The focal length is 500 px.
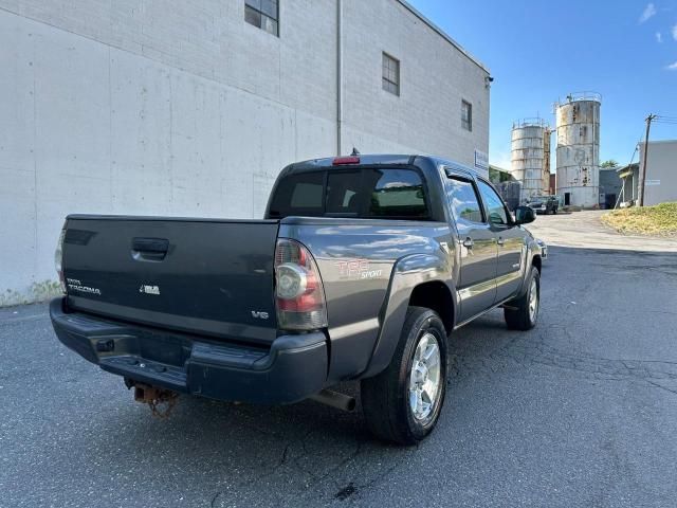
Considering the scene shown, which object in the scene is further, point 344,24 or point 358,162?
point 344,24

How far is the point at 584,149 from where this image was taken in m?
64.0

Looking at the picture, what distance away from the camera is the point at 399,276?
3041 millimetres

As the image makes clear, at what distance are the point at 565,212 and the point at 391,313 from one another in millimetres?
58697

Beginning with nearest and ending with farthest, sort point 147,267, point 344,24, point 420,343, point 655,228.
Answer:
1. point 147,267
2. point 420,343
3. point 344,24
4. point 655,228

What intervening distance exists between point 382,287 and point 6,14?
7.57 meters

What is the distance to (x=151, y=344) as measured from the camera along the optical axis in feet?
9.40

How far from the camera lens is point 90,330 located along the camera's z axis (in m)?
2.99

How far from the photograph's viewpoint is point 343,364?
8.64 feet

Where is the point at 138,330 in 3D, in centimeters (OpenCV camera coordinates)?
(-118, 45, 294)

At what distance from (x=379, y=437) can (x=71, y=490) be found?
1.79m

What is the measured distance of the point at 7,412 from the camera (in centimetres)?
377

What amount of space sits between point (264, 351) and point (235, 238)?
589 millimetres

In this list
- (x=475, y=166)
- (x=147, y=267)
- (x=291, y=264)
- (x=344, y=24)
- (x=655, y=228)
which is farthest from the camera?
(x=655, y=228)

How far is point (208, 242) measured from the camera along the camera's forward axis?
8.48ft

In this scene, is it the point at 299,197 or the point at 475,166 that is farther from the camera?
the point at 475,166

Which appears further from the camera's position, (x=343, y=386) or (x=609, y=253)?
(x=609, y=253)

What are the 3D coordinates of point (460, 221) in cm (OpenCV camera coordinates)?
(103, -27, 421)

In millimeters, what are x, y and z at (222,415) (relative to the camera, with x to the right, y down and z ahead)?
(-862, 1200, 3703)

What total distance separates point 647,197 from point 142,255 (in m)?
52.0

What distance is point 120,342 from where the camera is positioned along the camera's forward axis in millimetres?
2961

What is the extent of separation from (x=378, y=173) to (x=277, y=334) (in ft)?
7.13

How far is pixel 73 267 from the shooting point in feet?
10.6
